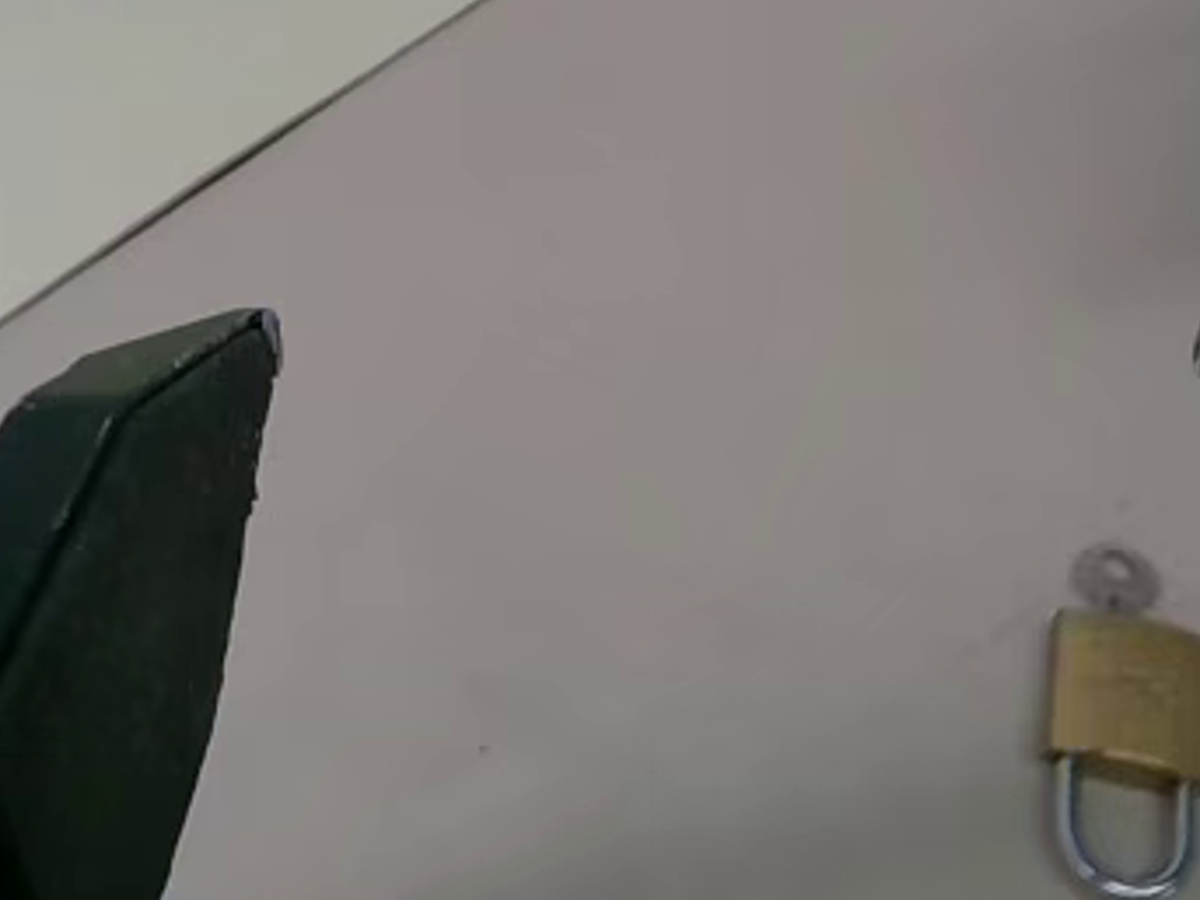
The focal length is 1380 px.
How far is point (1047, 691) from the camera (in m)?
0.191
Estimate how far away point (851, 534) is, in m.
0.210
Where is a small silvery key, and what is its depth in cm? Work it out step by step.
Pixel: (1107, 572)
Opposite edges: (1068, 577), (1159, 577)
Size in the image = 1159 - 1068 = 91 px
Physical size ≈ 1.3 cm
Depth = focal length · physical size / size in the image = 1380 · 1.3 / 91 = 19.7 cm
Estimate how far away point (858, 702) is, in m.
0.193
